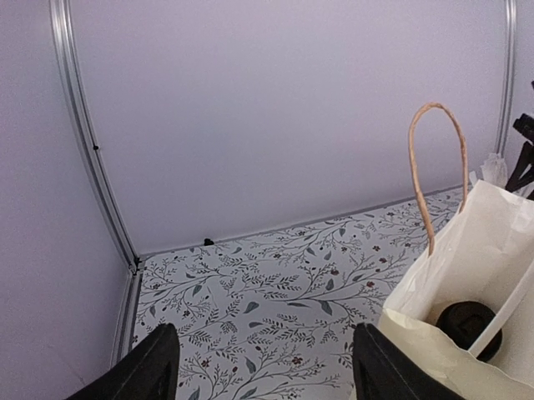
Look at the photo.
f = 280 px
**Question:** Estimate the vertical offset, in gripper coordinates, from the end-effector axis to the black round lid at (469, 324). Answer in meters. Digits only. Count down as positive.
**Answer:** 0.152

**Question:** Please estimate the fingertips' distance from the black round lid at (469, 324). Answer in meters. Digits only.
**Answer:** 0.295

